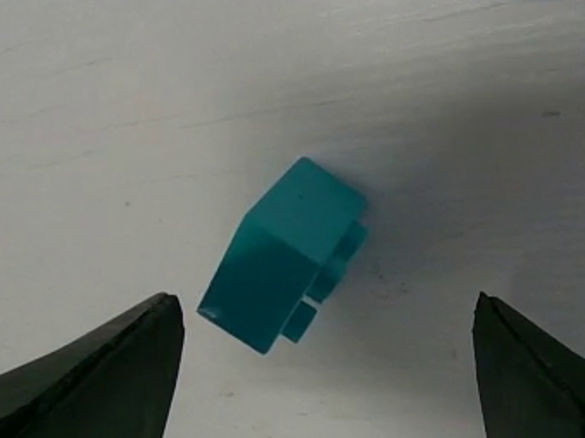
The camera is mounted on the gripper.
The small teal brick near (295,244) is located 2.0 cm from the end effector's fingertips.
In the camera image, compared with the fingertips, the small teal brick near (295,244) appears higher.
